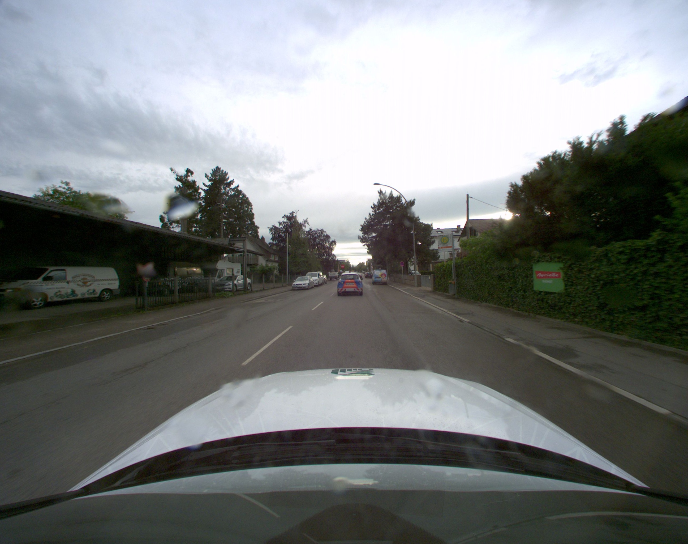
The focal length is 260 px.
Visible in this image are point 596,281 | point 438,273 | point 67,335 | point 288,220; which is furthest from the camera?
point 288,220

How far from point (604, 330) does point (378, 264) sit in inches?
2497

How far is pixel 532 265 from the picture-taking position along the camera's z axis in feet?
26.1

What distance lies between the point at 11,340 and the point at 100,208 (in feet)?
143

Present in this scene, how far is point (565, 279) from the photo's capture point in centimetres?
660

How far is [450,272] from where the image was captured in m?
15.1

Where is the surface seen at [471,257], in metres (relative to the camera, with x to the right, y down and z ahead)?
(5.87, -0.62, 12.37)

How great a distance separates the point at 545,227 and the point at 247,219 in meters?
62.5

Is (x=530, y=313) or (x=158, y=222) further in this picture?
(x=158, y=222)

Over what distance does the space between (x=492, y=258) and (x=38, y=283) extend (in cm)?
1929

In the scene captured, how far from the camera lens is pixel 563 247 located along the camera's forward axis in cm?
753

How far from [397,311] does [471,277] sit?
4.65 meters

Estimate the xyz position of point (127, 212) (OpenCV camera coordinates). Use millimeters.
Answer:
(-37315, -9568, 43457)

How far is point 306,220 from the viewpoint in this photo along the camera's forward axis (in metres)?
62.5

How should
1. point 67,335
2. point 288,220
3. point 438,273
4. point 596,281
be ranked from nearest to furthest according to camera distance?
point 596,281
point 67,335
point 438,273
point 288,220

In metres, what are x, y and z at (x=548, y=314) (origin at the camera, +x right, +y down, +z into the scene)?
(5.68, 1.24, 7.31)

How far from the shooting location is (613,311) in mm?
5399

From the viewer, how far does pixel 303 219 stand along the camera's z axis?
62.5 metres

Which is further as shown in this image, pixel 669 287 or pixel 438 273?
pixel 438 273

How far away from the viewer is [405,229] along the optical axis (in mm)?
32524

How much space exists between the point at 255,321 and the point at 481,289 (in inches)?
366

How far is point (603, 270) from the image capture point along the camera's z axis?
18.2 ft

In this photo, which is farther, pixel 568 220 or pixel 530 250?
pixel 530 250
